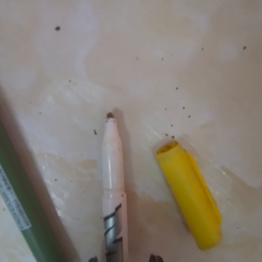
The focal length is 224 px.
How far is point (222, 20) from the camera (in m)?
0.087
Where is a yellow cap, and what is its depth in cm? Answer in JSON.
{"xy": [189, 192], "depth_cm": 8.7}
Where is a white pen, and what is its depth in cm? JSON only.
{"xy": [113, 172], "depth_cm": 9.0}
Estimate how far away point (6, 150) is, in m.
0.086
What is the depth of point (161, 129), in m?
0.094
